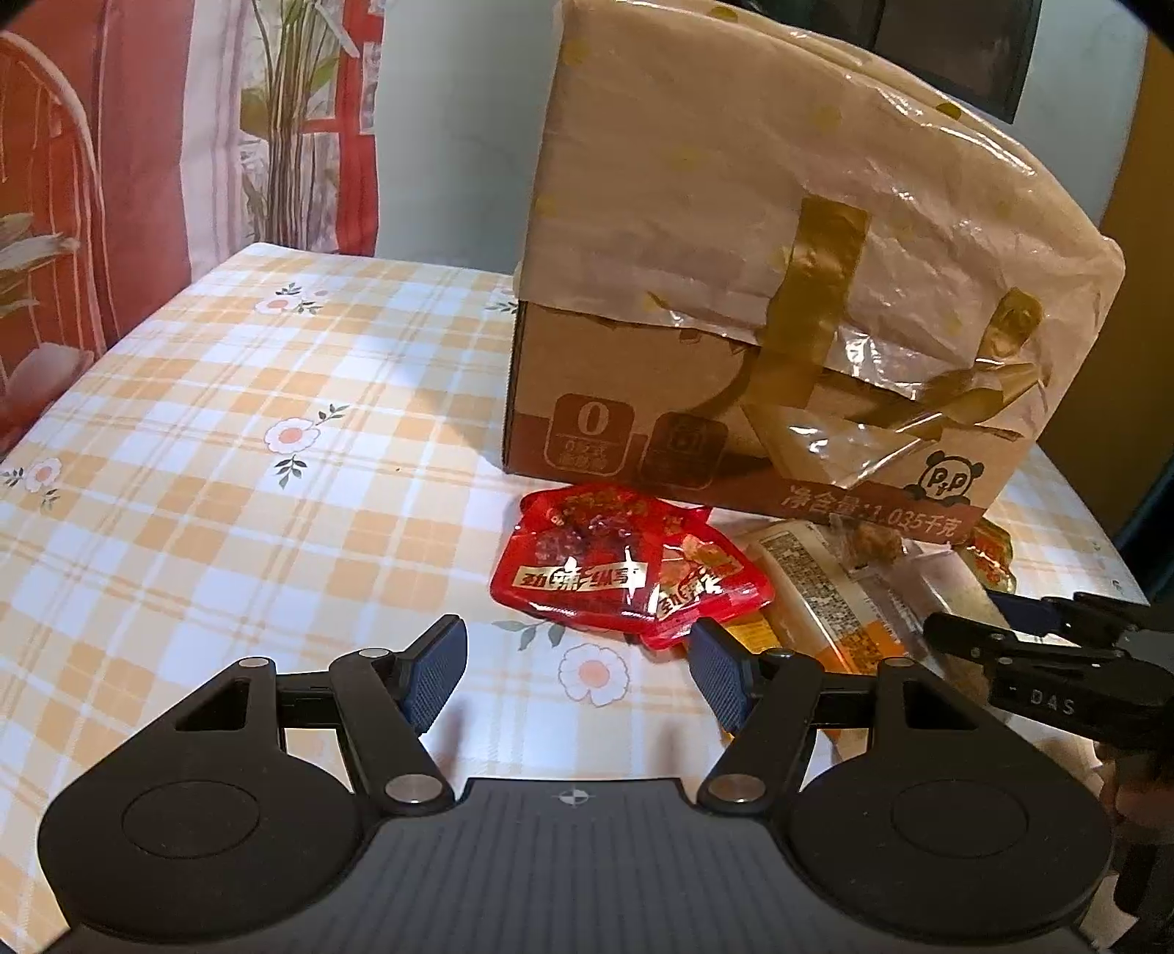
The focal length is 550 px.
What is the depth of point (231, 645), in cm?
17.2
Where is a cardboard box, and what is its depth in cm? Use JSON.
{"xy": [800, 289], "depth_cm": 18.8}
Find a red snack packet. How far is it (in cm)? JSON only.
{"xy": [585, 551], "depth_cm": 22.3}
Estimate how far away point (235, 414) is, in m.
0.263
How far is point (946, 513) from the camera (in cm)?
26.7
